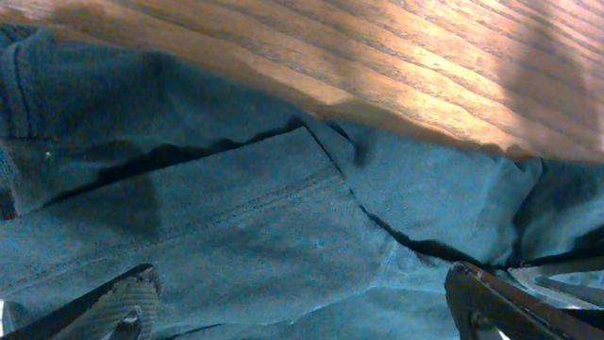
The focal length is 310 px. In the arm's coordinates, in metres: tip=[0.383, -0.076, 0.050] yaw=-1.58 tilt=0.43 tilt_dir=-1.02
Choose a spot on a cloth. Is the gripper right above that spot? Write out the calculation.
Cloth: pixel (300, 218)
Where the gripper would land: (266, 224)
Offset right in the picture ≈ 0.016 m
Offset up in the picture ≈ 0.001 m
Picture right, in the arm's axes = (cos(yaw), sin(yaw)) = (cos(-1.58), sin(-1.58)) = (-0.009, -1.000)
Picture up, in the arm's axes = (-sin(yaw), cos(yaw)) = (1.000, -0.009)
Move = offset right * picture right + offset up * picture up = 0.016 * (-0.009, -1.000) + 0.001 * (1.000, -0.009) = (0.001, -0.016) m
Goal = tip + move = (0.383, -0.076) + (0.001, -0.016) = (0.384, -0.092) m
Length of the move = sqrt(0.001^2 + (-0.016)^2) = 0.016 m
Lined up (within 0.02 m)? 0.016 < 0.02, so yes
